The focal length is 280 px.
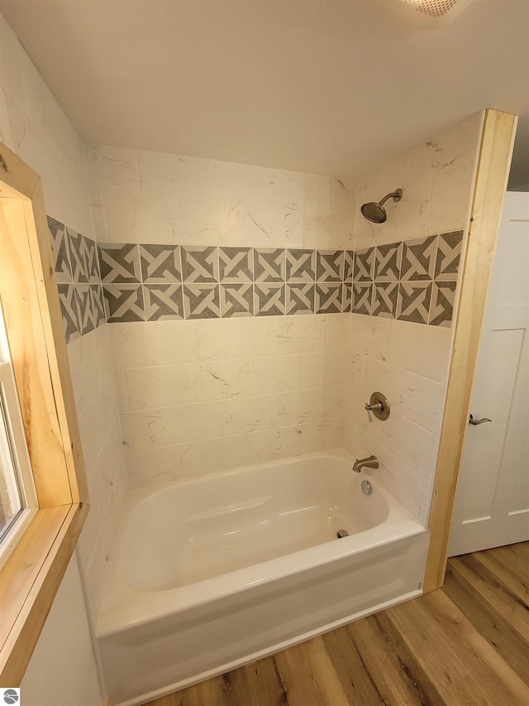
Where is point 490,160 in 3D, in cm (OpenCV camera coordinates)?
(85, -72, 105)

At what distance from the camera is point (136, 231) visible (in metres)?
1.40

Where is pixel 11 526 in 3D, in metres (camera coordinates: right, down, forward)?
(-0.68, 0.47, 0.75)

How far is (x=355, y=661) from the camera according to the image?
1195 mm

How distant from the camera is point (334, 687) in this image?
44.0 inches

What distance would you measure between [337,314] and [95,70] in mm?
1522

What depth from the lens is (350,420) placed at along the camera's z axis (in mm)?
1945

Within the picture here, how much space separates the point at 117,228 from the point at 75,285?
49 cm

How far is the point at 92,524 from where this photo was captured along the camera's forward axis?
1.04m

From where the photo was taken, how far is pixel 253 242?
5.16ft

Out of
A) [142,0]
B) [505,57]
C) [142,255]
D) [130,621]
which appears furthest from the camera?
[142,255]

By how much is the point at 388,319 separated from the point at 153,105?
1.38 m

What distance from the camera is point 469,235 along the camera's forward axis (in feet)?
3.54

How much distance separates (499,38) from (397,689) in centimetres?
216

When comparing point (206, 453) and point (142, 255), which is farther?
point (206, 453)

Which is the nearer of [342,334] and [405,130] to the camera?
[405,130]

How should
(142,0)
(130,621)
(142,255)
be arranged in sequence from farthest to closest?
1. (142,255)
2. (130,621)
3. (142,0)

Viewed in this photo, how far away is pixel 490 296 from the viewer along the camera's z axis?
4.21ft

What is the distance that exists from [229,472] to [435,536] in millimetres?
1173

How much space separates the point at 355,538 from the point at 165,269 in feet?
5.34

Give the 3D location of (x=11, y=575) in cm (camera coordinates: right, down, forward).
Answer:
(-59, 52, 66)

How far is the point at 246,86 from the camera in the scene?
0.89 meters
